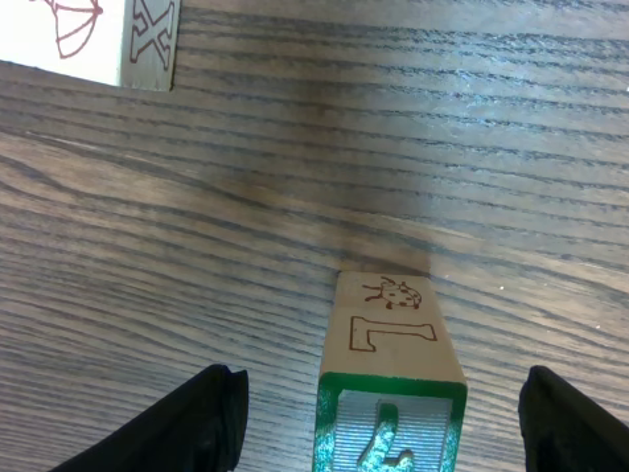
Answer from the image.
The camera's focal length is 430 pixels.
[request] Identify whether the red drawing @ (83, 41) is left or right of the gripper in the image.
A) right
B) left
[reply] B
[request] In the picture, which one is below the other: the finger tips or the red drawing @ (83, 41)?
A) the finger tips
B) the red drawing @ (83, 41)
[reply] A
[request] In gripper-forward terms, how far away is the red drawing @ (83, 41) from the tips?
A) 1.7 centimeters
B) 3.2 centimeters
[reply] B
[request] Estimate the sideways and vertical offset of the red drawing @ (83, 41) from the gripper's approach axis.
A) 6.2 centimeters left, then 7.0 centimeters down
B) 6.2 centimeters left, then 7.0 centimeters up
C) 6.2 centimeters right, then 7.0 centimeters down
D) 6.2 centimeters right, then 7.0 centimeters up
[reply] B
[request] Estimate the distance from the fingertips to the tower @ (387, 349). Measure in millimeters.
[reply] 11 millimeters
